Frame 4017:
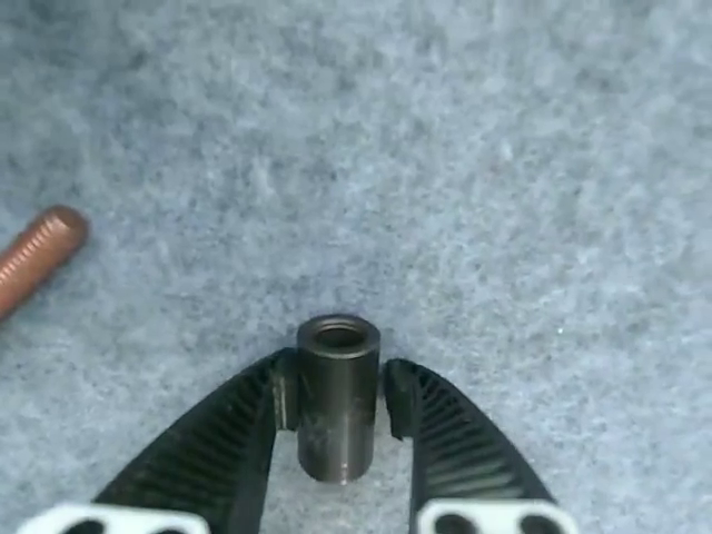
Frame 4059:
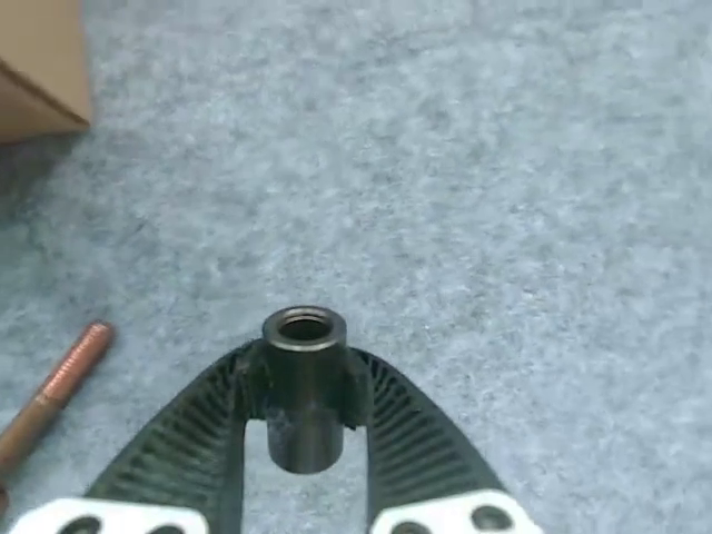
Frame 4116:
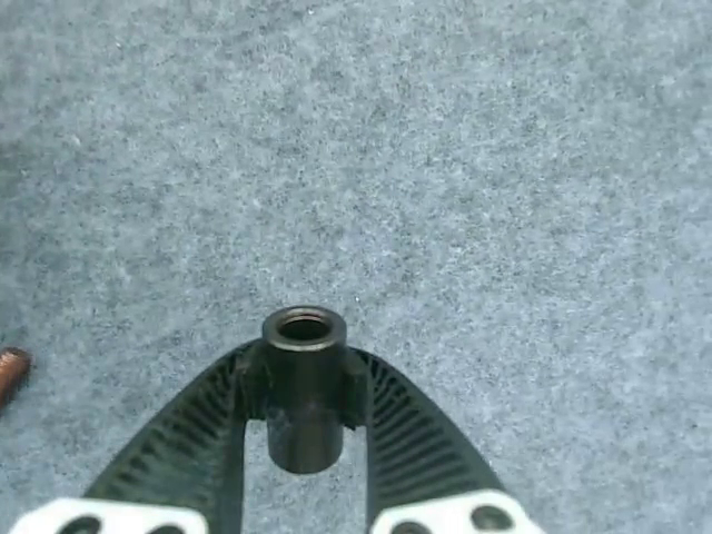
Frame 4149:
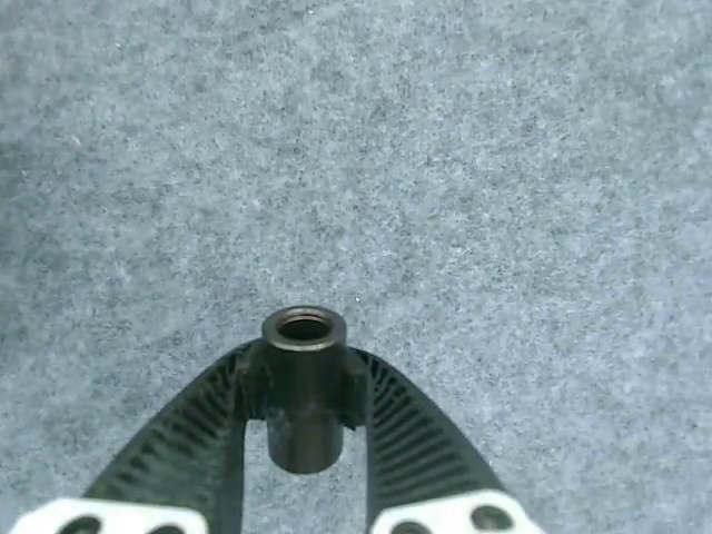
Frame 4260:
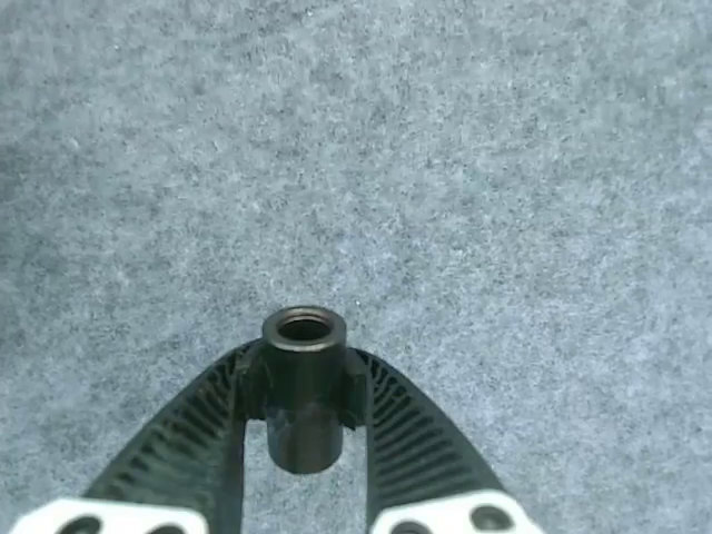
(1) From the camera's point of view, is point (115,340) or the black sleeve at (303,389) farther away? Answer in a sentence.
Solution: Of the black sleeve at (303,389) and point (115,340), the camera is farther from point (115,340).
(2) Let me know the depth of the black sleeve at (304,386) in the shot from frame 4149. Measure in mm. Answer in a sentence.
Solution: Seen from the camera, the black sleeve at (304,386) in the shot from frame 4149 lies at a depth of 109 millimetres.
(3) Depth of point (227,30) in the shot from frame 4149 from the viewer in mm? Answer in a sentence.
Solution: Measured from the camera, point (227,30) in the shot from frame 4149 is 165 millimetres away.
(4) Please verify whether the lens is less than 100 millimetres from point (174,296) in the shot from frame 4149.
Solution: no
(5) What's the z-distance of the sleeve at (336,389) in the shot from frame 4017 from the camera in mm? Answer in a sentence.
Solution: The range from the camera to the sleeve at (336,389) in the shot from frame 4017 is 104 millimetres.
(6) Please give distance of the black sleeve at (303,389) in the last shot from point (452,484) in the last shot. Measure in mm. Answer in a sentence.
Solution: The 3D distance between the black sleeve at (303,389) in the last shot and point (452,484) in the last shot comes to 39 millimetres.
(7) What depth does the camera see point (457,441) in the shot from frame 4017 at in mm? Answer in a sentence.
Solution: The distance from the camera to point (457,441) in the shot from frame 4017 comes out to 91 millimetres.
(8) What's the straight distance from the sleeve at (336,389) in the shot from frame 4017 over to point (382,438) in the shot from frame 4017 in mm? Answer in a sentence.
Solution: From the sleeve at (336,389) in the shot from frame 4017 to point (382,438) in the shot from frame 4017 it is 33 millimetres.
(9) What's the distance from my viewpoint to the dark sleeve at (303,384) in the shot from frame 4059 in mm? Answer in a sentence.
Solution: From where the picture was taken, the dark sleeve at (303,384) in the shot from frame 4059 is about 109 millimetres away.
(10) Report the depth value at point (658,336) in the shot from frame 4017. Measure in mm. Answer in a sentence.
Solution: The estimated depth of point (658,336) in the shot from frame 4017 from the camera is 115 millimetres.
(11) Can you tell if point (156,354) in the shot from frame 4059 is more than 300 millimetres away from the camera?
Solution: no
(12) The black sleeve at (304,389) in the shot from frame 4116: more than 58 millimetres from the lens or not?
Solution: yes
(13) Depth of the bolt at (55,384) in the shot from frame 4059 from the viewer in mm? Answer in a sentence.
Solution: The photo places the bolt at (55,384) in the shot from frame 4059 at a depth of 160 millimetres.
